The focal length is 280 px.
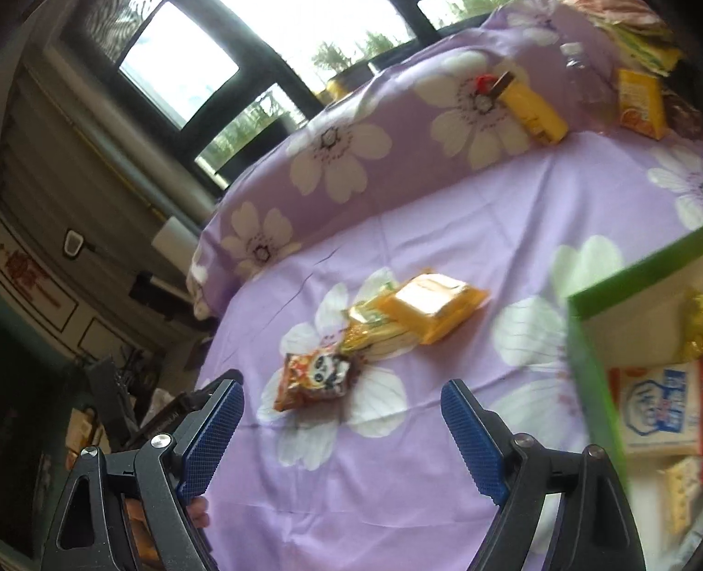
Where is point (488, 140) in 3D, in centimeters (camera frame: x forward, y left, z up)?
(41.5, -24.2, 25.9)

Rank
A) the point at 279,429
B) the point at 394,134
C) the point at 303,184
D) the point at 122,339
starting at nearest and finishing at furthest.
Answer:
the point at 279,429 → the point at 394,134 → the point at 303,184 → the point at 122,339

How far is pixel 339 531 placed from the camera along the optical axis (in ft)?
0.589

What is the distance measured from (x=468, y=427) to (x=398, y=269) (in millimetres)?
295

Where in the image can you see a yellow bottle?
(528, 105)

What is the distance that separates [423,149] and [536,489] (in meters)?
0.515

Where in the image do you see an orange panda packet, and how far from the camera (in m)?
(316, 375), 0.295 m

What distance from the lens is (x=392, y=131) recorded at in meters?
0.462

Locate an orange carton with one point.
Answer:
[641, 105]

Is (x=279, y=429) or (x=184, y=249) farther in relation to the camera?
(x=184, y=249)

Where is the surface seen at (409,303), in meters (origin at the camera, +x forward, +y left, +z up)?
(0.273, -0.056, -0.017)

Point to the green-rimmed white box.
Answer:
(591, 372)

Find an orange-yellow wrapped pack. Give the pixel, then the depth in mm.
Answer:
(434, 305), 253 mm

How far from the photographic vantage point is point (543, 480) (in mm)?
48

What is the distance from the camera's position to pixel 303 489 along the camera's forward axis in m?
0.232

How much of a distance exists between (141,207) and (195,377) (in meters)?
0.991

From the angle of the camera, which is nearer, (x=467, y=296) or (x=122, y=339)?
(x=467, y=296)

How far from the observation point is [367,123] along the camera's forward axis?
467 millimetres

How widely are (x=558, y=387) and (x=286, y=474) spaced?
0.913 ft

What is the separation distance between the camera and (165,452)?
0.192ft

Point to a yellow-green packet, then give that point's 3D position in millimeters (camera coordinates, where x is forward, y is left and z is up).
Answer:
(376, 333), at (299, -27, -51)

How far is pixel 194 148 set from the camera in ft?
3.629

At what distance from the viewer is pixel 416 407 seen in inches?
9.19
